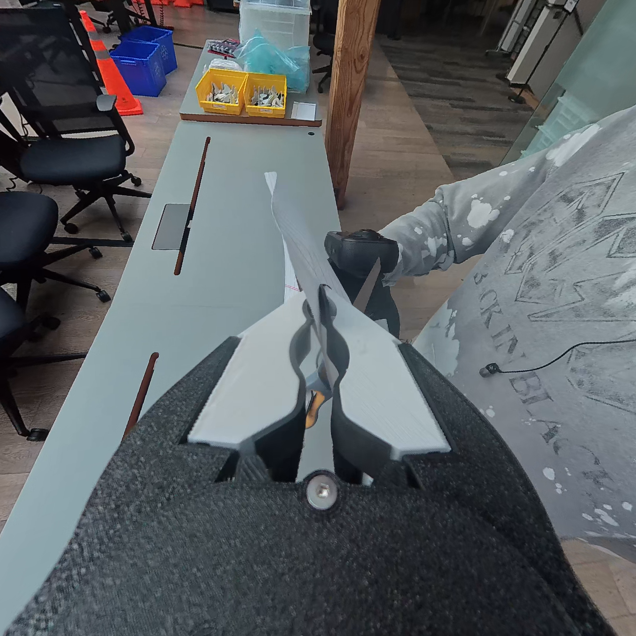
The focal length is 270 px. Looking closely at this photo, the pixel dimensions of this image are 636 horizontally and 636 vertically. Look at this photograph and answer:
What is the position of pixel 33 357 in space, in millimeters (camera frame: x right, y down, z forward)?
(-1333, 185, 1268)

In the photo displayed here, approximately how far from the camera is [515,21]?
4669 millimetres

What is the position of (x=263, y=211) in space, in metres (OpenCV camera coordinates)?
(-0.225, -0.430, 1.099)

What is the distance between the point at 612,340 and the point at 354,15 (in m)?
1.860

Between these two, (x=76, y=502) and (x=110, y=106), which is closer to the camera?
(x=76, y=502)

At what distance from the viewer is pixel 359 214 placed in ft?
7.496

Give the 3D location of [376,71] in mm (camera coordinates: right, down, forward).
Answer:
(873, -3744, 4111)

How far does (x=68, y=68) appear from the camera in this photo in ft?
5.137

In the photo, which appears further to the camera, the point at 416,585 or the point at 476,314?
the point at 476,314

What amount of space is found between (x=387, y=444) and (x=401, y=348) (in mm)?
37

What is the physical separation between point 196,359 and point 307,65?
5.755 ft

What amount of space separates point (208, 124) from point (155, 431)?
5.918ft

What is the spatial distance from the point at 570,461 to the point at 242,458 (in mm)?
328

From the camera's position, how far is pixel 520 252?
0.328 m

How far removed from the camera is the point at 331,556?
4.4cm

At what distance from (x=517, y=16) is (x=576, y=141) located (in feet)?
23.758

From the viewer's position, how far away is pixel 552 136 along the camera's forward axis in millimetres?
1824

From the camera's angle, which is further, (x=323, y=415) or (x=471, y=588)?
(x=323, y=415)

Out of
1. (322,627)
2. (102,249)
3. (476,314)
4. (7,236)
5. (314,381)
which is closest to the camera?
(322,627)

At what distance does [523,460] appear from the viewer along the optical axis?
284mm

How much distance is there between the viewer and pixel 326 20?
3.267 m

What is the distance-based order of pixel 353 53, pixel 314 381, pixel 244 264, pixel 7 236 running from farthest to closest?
pixel 353 53 → pixel 7 236 → pixel 244 264 → pixel 314 381

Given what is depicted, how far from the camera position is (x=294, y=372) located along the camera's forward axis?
0.083m
